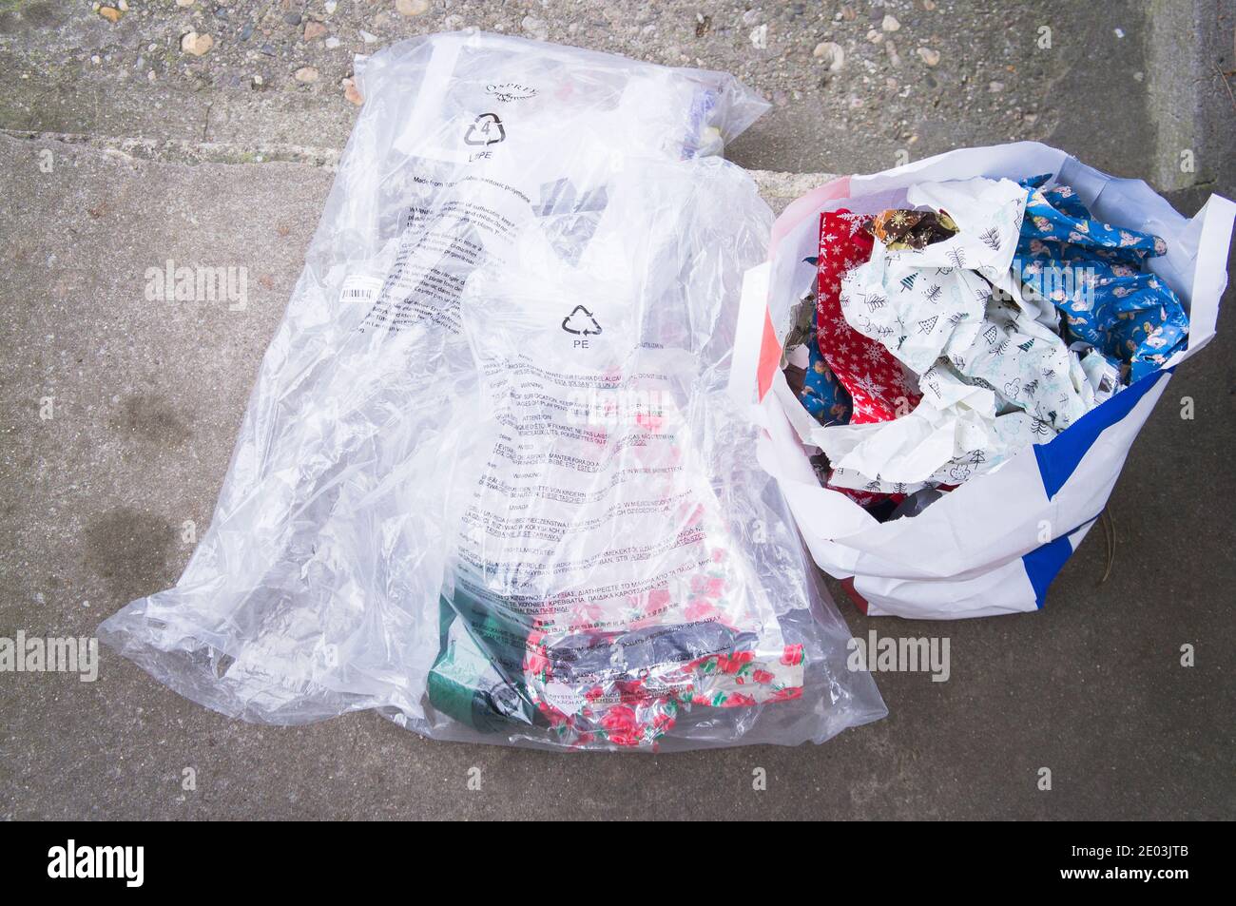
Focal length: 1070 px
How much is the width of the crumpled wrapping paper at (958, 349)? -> 24.1 centimeters
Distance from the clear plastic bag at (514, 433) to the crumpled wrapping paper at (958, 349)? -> 36.1 centimeters
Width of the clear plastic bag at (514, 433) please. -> 44.6 centimeters
